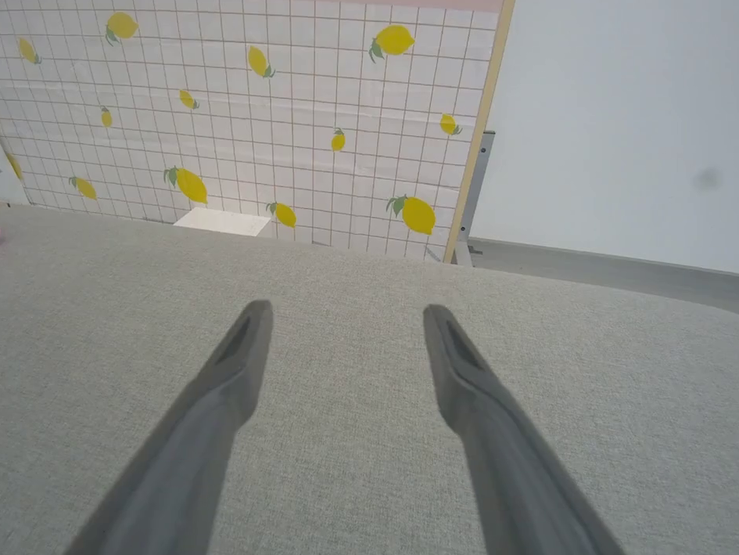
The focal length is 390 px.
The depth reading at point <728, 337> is 39.2 centimeters.
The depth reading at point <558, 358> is 33.0 centimeters.
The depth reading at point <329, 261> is 40.7 centimeters.
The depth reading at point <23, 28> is 74.5 centimeters.
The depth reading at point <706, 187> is 92.3 centimeters.
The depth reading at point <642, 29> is 77.8 centimeters.
